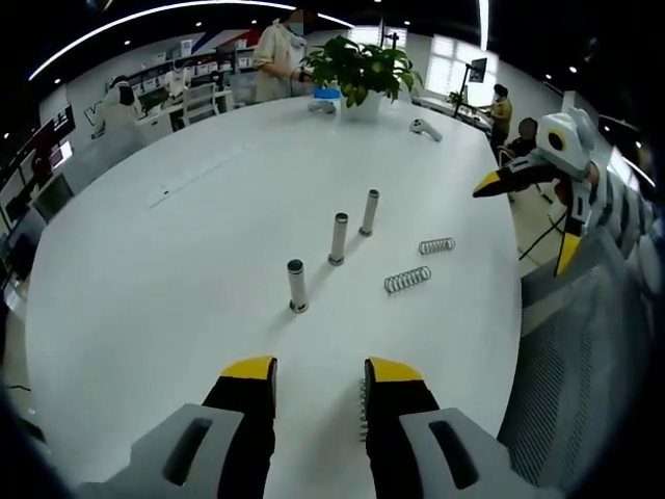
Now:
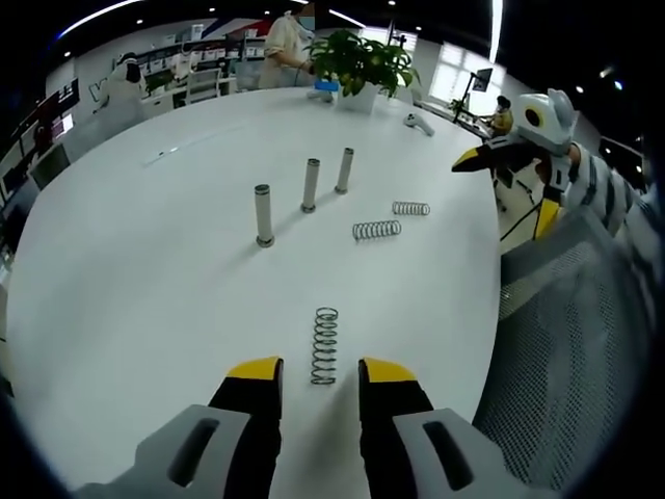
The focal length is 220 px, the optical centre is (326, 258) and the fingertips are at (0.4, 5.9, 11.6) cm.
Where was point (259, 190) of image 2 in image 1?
[292, 269]
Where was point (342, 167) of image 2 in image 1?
[366, 211]
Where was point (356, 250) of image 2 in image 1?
[388, 301]
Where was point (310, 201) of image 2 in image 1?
[338, 253]
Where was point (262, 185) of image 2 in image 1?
[294, 261]
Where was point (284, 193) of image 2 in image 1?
[302, 229]
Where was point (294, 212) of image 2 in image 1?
[322, 265]
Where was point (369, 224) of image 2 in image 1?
[400, 275]
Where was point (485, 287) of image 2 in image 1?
[506, 313]
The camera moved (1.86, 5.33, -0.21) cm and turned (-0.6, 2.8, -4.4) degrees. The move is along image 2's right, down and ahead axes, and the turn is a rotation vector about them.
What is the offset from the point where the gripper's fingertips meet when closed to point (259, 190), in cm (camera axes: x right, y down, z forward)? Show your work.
Match in image 1: (292, 269)
Lens distortion: small
With the camera's turn undone = (292, 269) rotated by (0.6, -2.8, 4.4) degrees = (280, 264)
Disparity in y = 264 − 190 = 74 px
Pixels from centre = 264 − 258 = 6 px
Depth = (focal length × move down − pixels from centre × move ahead) / disparity = (220 × 5.33 − 6 × (-0.21)) / 74 = (1172.6 − (-1.26)) / 74 = 1173.86 / 74 = 15.9 cm
Right of the camera ≈ -5.1 cm
Down from the camera ≈ -5.2 cm
From the fingertips = (right, down, depth) − fingertips = (-5.1, -5.2, 15.9) − (0.4, 5.9, 11.6) = (-5.5, -11.1, 4.3) cm
Would the fingertips close on that exact spot? no
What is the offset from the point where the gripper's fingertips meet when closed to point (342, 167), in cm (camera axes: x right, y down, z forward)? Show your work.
Match in image 1: (366, 211)
Lens distortion: too large to triangulate
Estimated depth ≈ 24.2 cm
Right of the camera ≈ 1.9 cm
Down from the camera ≈ -10.7 cm
From the fingertips = (right, down, depth) − fingertips = (1.9, -10.7, 24.2) − (0.4, 5.9, 11.6) = (1.5, -16.6, 12.6) cm
Would the fingertips close on that exact spot? no
